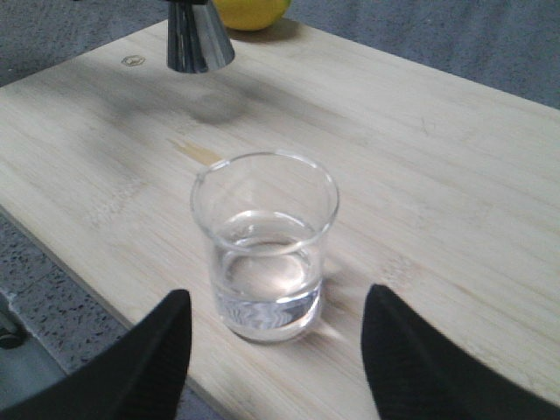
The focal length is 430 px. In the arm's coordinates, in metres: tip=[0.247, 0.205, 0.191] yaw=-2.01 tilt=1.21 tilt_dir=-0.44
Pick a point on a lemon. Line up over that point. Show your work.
Lemon: at (241, 15)
Going straight down, the gripper lands at: (287, 400)
Error right in the picture ≈ -0.026 m
Error up in the picture ≈ 0.282 m
Picture right, in the arm's axes = (cos(yaw), sin(yaw)) = (cos(-2.01), sin(-2.01)) = (-0.425, -0.905)
Picture up, in the arm's axes = (-sin(yaw), cos(yaw)) = (0.905, -0.425)
Move = error right × picture right + error up × picture up = -0.026 × (-0.425, -0.905) + 0.282 × (0.905, -0.425) = (0.266, -0.096) m
Target = tip + move = (0.247, 0.205) + (0.266, -0.096) = (0.513, 0.109) m
Length of the move = √(0.266² + (-0.096)²) = 0.283 m
Lined up already (within 0.02 m)? 0.283 ≥ 0.02, so no
